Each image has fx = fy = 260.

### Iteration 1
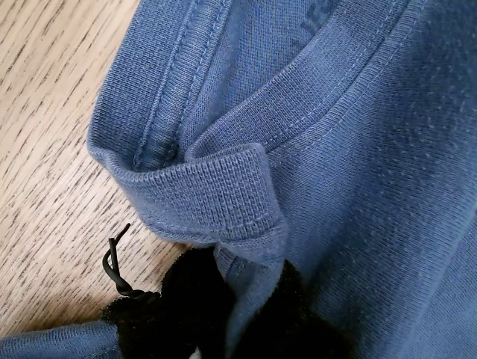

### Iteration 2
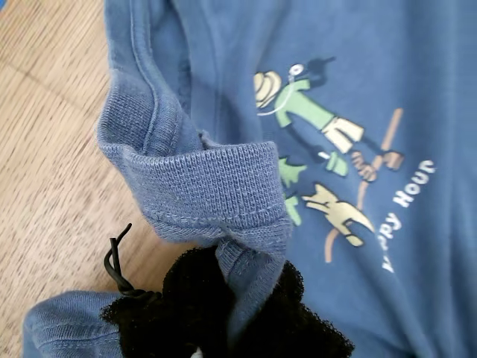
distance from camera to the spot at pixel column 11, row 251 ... 5.4 inches
